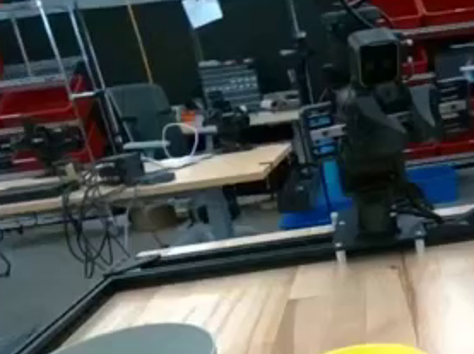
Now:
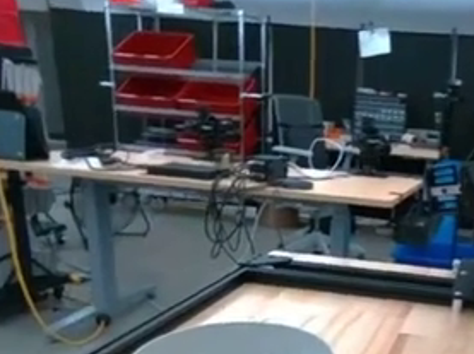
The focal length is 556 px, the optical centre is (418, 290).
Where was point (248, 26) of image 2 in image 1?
[54, 17]
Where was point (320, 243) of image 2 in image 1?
[205, 234]
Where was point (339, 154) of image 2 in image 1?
[195, 137]
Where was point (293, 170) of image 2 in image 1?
[150, 164]
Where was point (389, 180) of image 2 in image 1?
[256, 151]
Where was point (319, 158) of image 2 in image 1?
[177, 146]
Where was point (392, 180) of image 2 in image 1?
[259, 150]
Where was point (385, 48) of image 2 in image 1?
[216, 14]
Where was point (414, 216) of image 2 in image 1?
[294, 182]
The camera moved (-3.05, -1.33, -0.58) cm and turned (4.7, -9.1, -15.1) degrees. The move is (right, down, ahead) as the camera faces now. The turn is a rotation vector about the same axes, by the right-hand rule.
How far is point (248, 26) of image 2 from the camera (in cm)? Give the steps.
Same point in image 1: (54, 17)
Lens distortion: too large to triangulate
Depth by eye ~ 399.1 cm
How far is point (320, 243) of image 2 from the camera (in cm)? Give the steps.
Same point in image 1: (205, 234)
Lens distortion: small
Without the rotation = (205, 234) rotated by (-4.7, 9.1, 15.1) degrees = (316, 241)
Disparity in x = 316 - 320 = -4 px, too small to triangulate
Depth by eye ~ 352.3 cm
